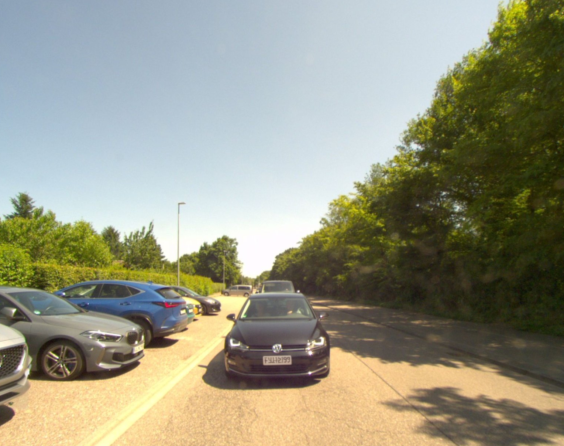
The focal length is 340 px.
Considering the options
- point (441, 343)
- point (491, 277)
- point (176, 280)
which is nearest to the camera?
point (441, 343)

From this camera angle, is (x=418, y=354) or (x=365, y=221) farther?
(x=365, y=221)

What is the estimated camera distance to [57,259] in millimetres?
15886

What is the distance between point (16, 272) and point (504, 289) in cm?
1916

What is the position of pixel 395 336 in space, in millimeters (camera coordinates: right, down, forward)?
(4204, 4179, 11821)

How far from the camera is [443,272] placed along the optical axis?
2108 cm

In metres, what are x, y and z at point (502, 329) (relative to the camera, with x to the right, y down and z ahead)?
(8.89, 4.28, 13.00)

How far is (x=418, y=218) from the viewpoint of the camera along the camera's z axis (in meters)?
20.6

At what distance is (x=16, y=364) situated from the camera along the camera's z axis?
3.35m

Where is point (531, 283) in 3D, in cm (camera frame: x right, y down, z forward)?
(1030, 252, 1366)

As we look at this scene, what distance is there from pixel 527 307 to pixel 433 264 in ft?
24.1

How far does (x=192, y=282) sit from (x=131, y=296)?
2917cm

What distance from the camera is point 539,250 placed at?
1149 centimetres

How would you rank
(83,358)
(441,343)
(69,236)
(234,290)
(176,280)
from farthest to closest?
(234,290) > (176,280) > (69,236) > (441,343) > (83,358)

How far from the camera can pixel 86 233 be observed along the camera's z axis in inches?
684

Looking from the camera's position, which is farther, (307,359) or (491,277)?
(491,277)

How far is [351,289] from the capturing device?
42.3 metres

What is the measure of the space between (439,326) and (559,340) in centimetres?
436

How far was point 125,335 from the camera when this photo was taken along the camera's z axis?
19.0 ft

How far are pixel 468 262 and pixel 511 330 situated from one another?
6945 mm

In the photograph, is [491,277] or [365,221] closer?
[491,277]

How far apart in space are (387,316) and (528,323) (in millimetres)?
7610

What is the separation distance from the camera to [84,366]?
15.8 feet
